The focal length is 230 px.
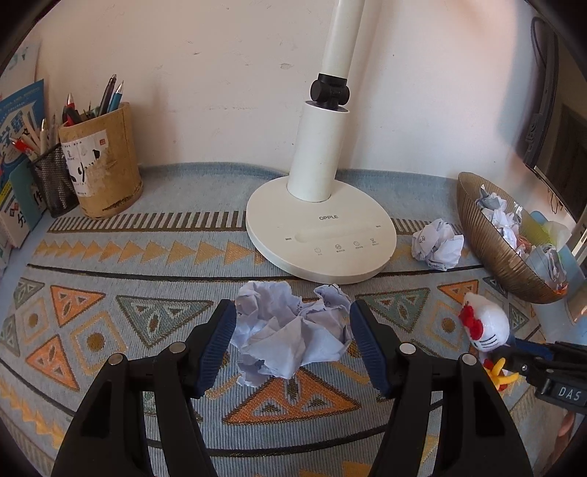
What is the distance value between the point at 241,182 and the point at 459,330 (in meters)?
0.29

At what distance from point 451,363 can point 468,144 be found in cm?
38.8

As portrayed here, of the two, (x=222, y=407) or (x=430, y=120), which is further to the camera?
(x=430, y=120)

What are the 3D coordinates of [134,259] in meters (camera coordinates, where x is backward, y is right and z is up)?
(-0.170, -0.142, -0.014)

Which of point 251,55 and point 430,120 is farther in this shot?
point 430,120

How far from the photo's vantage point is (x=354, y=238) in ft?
0.67

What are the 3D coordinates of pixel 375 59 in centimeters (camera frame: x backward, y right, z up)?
(-18.9, 10.2, 22.3)

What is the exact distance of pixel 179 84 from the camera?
19.0cm

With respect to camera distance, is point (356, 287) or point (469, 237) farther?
point (469, 237)

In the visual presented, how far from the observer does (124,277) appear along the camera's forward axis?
15.5 cm

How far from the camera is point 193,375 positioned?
6.2 cm

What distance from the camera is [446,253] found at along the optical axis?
0.18 m

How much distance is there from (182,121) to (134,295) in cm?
20.9

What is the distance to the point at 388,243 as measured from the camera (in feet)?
0.67

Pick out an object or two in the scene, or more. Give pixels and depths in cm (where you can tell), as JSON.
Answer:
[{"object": "white desk lamp", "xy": [323, 235], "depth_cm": 20.1}, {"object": "bamboo pen holder", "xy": [101, 169]}, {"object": "crumpled pale blue paper ball", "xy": [290, 336], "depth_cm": 10.0}, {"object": "mesh pen cup", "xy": [53, 182]}]

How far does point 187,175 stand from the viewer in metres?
0.27

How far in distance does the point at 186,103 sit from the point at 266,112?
0.10 m

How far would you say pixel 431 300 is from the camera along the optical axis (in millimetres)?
182
